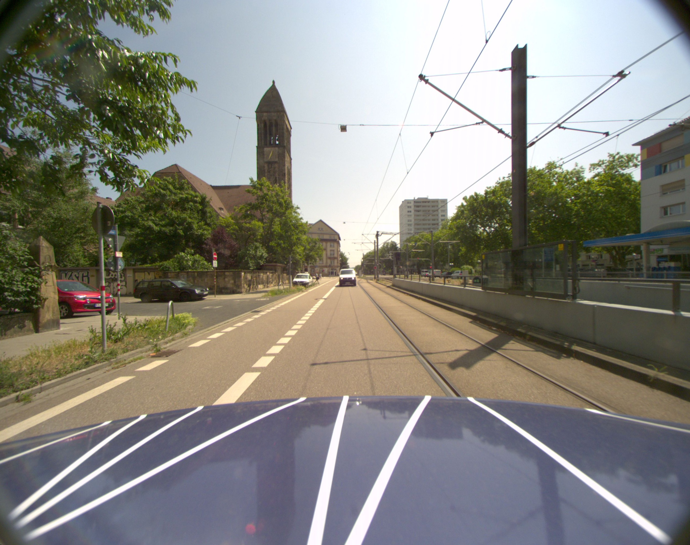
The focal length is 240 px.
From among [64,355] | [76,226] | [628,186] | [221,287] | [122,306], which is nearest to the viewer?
[64,355]

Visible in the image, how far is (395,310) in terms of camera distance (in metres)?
10.1

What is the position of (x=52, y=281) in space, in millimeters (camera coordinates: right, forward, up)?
(-8455, 6964, -167)

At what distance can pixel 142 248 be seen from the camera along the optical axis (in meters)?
22.5

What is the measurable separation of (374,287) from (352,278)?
327 centimetres

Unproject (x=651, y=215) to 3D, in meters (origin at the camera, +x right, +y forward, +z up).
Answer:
(41.29, 32.77, 8.02)

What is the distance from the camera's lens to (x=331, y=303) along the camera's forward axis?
13433mm

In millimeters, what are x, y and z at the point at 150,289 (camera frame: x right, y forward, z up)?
(-12421, 15387, -888)

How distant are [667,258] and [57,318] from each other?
55628 mm

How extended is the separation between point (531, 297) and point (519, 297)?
356 mm

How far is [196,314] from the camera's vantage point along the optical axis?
36.3ft

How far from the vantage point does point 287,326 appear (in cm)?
793

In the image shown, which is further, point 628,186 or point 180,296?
point 628,186

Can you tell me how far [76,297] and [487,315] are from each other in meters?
15.0

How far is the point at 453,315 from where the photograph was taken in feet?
28.3

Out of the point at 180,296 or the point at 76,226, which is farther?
the point at 76,226

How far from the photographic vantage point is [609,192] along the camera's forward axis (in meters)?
38.5

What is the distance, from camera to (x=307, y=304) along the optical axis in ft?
43.2

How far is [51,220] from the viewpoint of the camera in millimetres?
20474

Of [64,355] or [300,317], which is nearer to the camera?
[64,355]

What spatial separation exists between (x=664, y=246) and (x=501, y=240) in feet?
61.6

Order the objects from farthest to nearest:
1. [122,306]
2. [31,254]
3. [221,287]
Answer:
[221,287]
[122,306]
[31,254]

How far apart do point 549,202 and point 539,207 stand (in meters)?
1.38
